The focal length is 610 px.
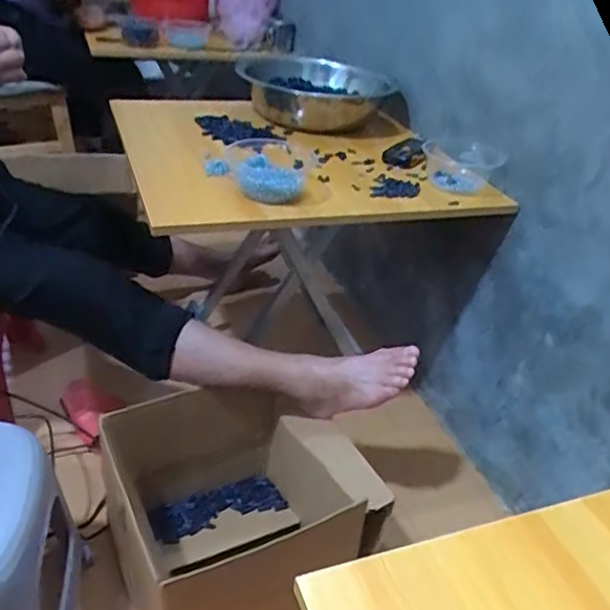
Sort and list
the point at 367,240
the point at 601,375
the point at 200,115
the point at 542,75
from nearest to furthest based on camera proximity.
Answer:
the point at 601,375
the point at 542,75
the point at 200,115
the point at 367,240

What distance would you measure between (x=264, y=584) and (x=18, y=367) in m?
0.751

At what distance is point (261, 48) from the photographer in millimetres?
1825

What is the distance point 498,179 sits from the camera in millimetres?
1057

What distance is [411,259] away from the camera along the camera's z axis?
62.73 inches

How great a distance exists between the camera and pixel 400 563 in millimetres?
420

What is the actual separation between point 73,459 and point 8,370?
1.024 ft

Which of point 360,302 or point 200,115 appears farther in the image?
point 360,302

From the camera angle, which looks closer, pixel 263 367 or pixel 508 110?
pixel 263 367

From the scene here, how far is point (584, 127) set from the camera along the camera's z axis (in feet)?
2.980

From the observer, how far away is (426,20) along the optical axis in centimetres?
135.7

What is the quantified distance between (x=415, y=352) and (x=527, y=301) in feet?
0.856

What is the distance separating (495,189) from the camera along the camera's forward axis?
104.3 centimetres

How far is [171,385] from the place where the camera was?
0.938m

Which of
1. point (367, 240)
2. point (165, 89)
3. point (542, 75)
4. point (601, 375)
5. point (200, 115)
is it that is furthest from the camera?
point (165, 89)

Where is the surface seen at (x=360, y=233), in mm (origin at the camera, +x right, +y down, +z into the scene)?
(140, -183, 1559)

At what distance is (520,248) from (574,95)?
0.255 metres

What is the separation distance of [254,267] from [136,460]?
2.487ft

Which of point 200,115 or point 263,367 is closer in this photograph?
point 263,367

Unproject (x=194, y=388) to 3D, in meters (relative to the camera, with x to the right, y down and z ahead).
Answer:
(-0.167, 0.126, 0.926)

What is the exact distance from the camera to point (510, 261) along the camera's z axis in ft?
3.524

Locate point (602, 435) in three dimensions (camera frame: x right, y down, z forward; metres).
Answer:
(0.444, 0.195, 0.917)

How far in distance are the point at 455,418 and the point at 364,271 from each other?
50.9 centimetres
